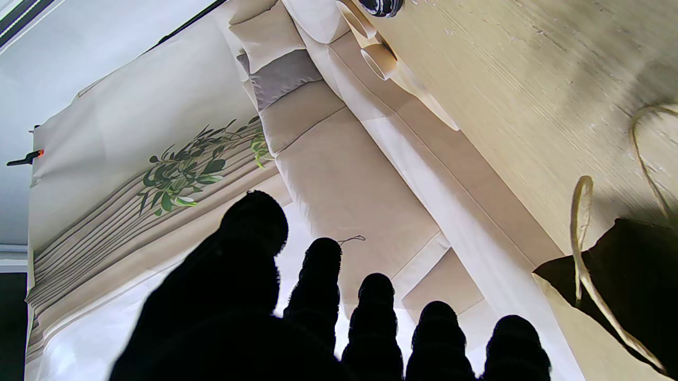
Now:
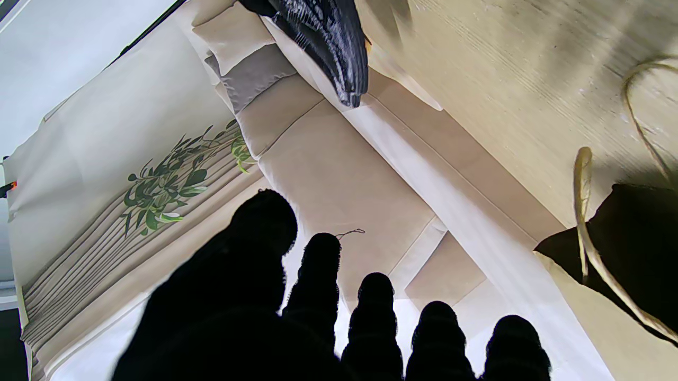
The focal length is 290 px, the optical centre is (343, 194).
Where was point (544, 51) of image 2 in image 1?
[561, 85]
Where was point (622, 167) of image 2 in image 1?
[626, 202]
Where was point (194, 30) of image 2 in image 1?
[230, 28]
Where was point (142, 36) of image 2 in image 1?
[180, 28]
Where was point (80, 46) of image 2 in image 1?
[121, 31]
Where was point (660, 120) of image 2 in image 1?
[662, 160]
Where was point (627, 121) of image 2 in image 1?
[633, 158]
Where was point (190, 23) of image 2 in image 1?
[228, 21]
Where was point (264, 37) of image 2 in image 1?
[295, 42]
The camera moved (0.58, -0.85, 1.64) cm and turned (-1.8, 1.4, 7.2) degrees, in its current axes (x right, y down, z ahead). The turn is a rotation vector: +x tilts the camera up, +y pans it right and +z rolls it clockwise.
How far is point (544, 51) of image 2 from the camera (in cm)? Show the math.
Same point in image 1: (561, 85)
Lens distortion: small
With the camera's turn undone = (561, 85) rotated by (1.8, -1.4, -7.2) degrees = (537, 50)
Shift in x = 537 − 544 = -7 px, too small to triangulate
Depth ≈ 21.8 cm
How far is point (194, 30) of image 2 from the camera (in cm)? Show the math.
Same point in image 1: (230, 28)
Lens distortion: small
With the camera's turn undone = (230, 28) rotated by (1.8, -1.4, -7.2) degrees = (198, 30)
Shift in x = 198 − 194 = 4 px, too small to triangulate
Depth ≈ 89.1 cm
